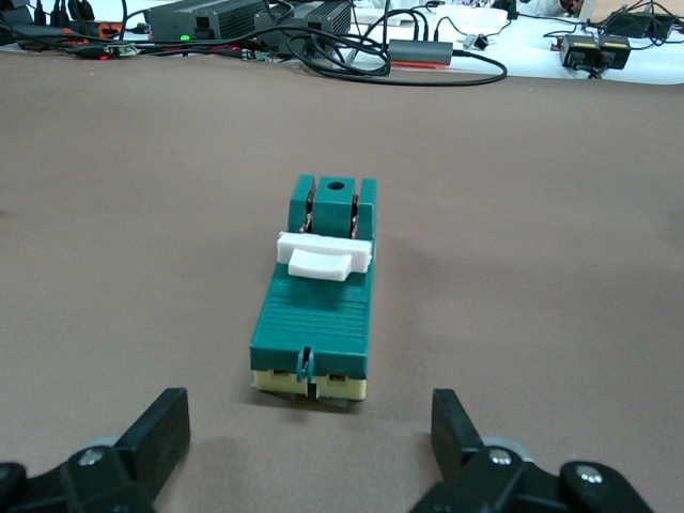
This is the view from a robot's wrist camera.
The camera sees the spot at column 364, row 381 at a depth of 0.156 metres.
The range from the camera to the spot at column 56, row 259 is 0.232 metres.
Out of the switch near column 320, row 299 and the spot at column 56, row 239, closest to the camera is the switch near column 320, row 299.
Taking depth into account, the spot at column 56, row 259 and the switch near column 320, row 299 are 0.167 metres apart.
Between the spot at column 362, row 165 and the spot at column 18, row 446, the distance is 0.269 metres.
